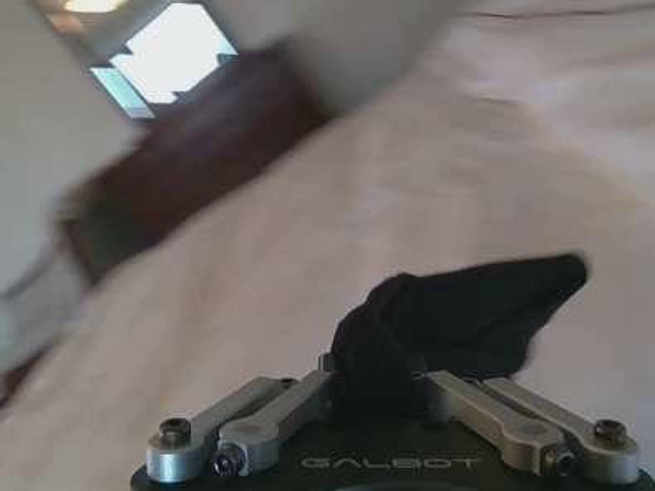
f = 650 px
(1) Please verify whether the lens is less than 8 metres from the spot at x=160, y=75. (Y/N)
Solution: Y.
(2) What's the distance to the spot at x=128, y=302 from the camera position, in meters? Leave out the unit.
Solution: 1.47
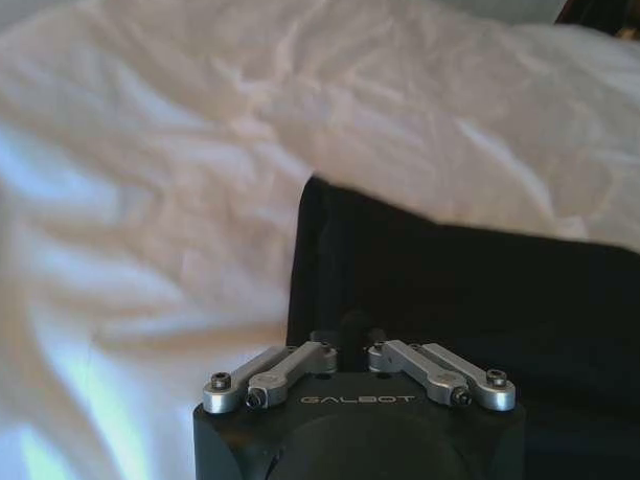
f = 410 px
(3) Please verify whether the lens is less than 0.2 metres from the spot at x=195, y=271. (Y/N)
Solution: N.
(4) What's the distance to the spot at x=249, y=35 from the camera position, in meters? Leave out the unit.
Solution: 0.65
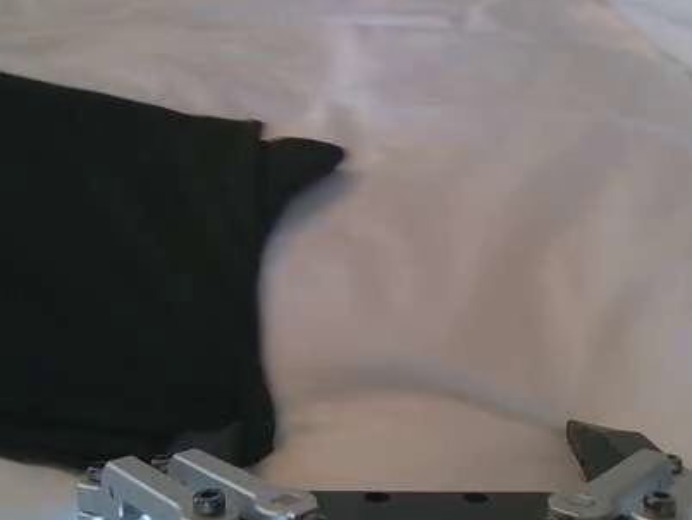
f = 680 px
(5) Please verify whether the lens is less than 0.2 metres from the white duvet seen at x=558, y=241. (Y/N)
Solution: N.
(6) What's the distance to the spot at x=42, y=272 from the camera position, in meters? Leave out the unit.
Solution: 0.24
